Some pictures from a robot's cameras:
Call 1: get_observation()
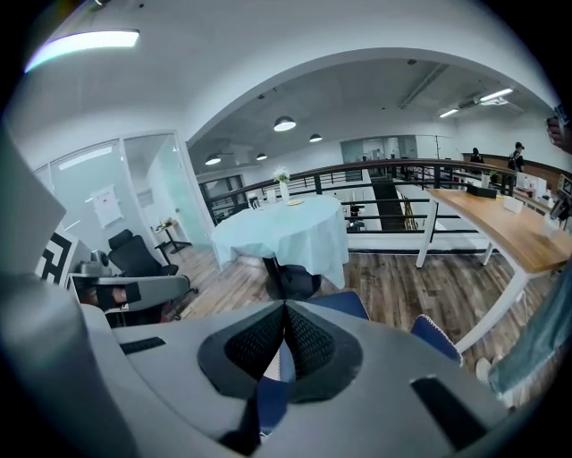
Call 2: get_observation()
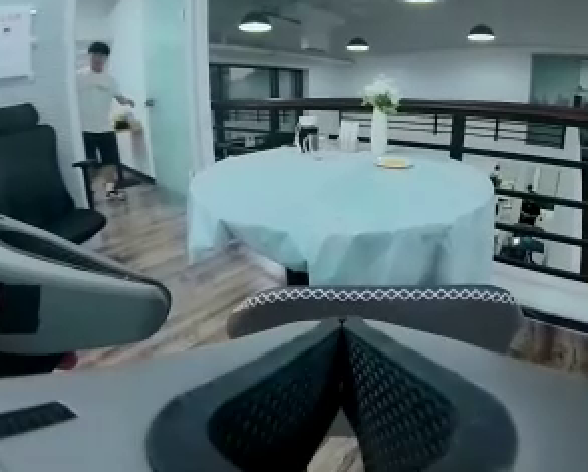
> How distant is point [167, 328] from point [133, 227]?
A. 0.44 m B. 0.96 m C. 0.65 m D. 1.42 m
D. 1.42 m
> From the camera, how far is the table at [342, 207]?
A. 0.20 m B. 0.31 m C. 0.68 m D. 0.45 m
C. 0.68 m
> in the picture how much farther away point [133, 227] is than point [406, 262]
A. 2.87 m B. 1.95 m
B. 1.95 m
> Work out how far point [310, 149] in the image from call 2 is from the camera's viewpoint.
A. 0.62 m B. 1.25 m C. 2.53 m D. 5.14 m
B. 1.25 m
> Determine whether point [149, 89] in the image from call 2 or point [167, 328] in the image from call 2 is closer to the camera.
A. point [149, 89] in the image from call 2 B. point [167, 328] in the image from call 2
B. point [167, 328] in the image from call 2
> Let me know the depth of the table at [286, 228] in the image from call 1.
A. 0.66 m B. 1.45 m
A. 0.66 m
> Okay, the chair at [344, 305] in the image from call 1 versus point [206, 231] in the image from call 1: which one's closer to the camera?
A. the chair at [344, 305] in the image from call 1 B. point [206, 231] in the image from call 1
A. the chair at [344, 305] in the image from call 1
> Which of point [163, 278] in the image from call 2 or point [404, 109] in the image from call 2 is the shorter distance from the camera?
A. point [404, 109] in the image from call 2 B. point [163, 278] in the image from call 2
A. point [404, 109] in the image from call 2
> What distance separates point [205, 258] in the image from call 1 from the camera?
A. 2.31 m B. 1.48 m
A. 2.31 m
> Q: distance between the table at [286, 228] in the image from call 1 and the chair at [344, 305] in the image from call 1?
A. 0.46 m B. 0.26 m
A. 0.46 m
